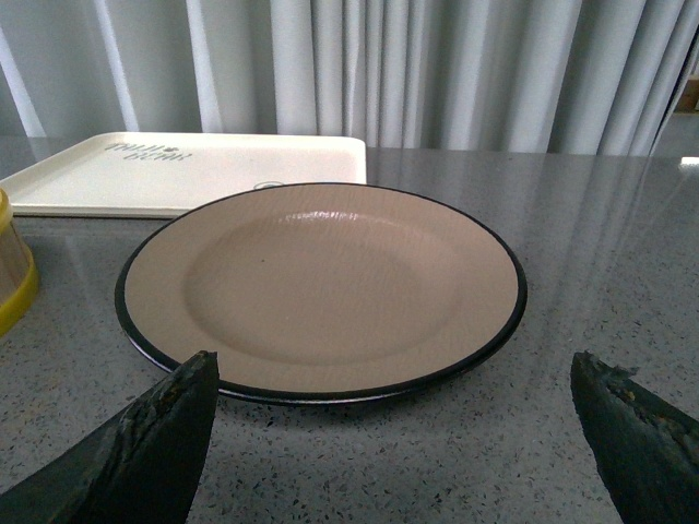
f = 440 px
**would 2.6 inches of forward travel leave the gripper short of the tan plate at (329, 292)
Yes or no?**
yes

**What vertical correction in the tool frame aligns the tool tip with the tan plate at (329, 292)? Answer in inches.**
down: 3.1 inches

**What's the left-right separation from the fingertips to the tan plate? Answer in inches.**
left: 0.8 inches

